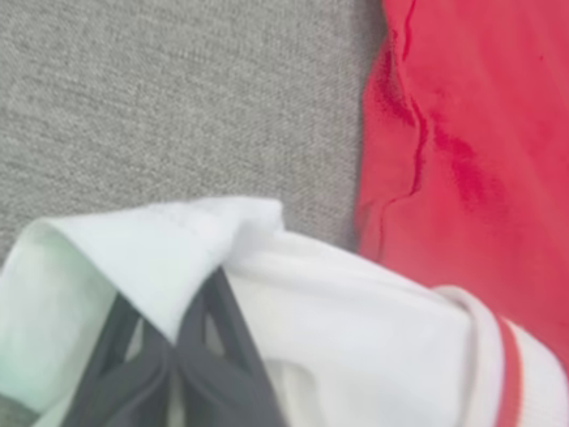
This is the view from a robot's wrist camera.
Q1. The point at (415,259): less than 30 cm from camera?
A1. yes

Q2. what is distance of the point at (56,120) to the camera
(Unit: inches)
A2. That's 4.9 in.

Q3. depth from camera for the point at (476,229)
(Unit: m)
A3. Roughly 0.157 m from the viewpoint.

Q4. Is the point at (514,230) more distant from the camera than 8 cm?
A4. yes

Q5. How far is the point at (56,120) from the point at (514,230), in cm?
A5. Around 10.9 cm, point to point.

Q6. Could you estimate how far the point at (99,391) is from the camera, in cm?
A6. Maybe 7.3 cm.

